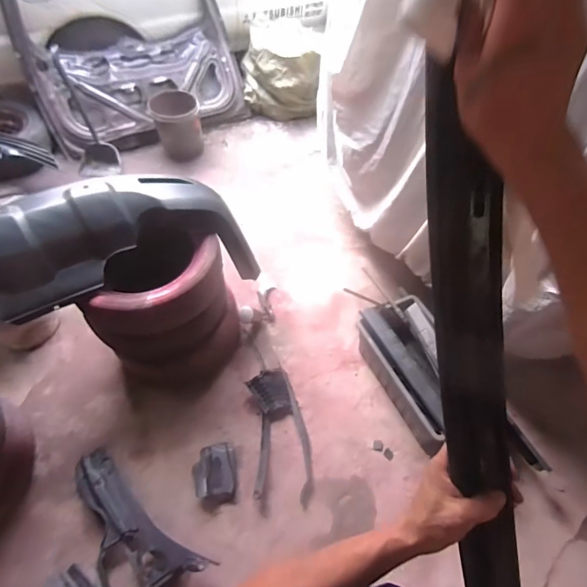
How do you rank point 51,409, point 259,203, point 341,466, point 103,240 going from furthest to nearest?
point 259,203 → point 51,409 → point 341,466 → point 103,240

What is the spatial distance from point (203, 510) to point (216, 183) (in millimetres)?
2012

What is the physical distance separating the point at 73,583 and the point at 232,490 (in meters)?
0.547

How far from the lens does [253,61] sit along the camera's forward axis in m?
2.545

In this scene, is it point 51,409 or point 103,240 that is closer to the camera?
point 103,240

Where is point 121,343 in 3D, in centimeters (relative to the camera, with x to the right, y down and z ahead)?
(-65.8, 19.6, 148.1)

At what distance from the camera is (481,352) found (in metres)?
0.375

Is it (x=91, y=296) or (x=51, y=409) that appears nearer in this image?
(x=91, y=296)

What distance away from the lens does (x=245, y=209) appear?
7.431 feet

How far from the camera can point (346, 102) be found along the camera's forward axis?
5.143 ft

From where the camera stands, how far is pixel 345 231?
204.7 centimetres

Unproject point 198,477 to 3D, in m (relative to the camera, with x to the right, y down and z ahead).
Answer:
(-0.348, 0.680, 1.372)

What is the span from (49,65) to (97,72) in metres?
0.250

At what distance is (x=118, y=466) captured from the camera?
1413 mm

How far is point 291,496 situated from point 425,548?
108.1 cm

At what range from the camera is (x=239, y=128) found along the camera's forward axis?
2.725 m

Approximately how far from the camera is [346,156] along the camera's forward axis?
5.517 feet

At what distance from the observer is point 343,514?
135.7cm

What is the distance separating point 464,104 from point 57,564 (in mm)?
1668

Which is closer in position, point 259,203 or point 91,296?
point 91,296

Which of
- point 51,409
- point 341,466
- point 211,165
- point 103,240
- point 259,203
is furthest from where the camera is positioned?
point 211,165

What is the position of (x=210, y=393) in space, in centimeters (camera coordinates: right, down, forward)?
(-33.7, 41.6, 155.3)

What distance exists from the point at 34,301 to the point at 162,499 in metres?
0.822
